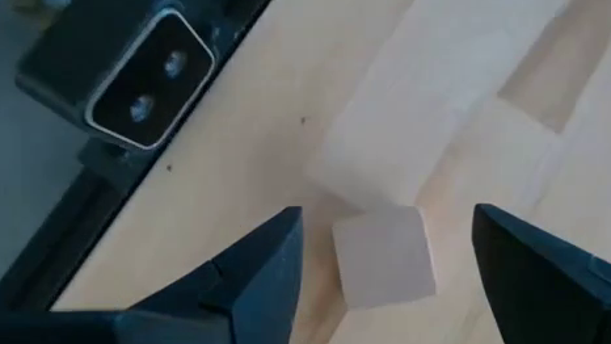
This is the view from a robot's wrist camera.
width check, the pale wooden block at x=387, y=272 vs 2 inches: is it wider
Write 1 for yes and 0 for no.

0

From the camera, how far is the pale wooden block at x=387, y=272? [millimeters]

145

